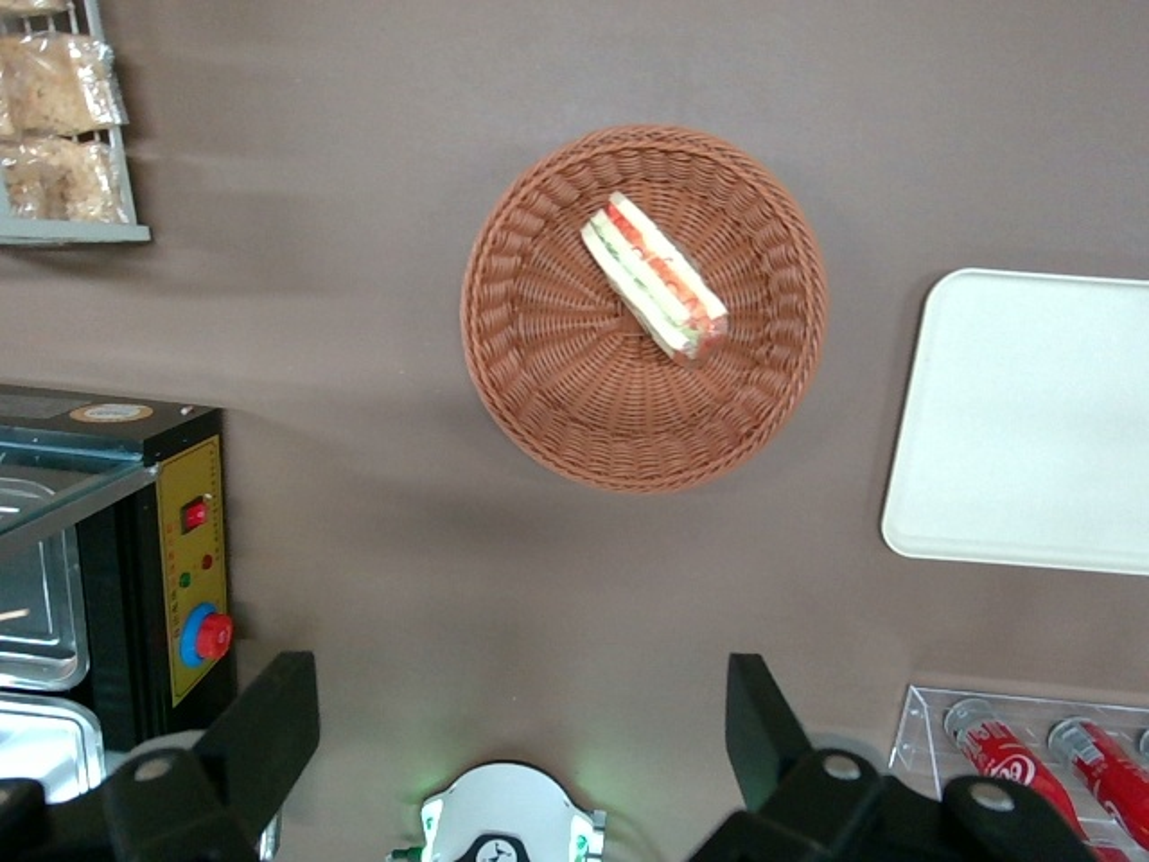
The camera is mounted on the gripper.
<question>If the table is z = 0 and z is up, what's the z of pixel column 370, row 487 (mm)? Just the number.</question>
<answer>0</answer>
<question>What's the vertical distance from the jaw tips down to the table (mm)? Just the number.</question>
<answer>479</answer>
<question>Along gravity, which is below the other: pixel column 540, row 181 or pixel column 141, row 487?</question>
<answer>pixel column 540, row 181</answer>
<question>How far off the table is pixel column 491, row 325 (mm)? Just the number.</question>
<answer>32</answer>
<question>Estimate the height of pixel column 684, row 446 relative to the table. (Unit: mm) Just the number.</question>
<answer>26</answer>
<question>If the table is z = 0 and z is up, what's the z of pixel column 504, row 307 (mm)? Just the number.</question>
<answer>18</answer>
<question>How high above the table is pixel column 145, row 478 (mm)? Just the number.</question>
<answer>125</answer>
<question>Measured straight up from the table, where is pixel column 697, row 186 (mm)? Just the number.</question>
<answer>21</answer>
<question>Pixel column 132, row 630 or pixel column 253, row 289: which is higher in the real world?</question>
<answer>pixel column 132, row 630</answer>
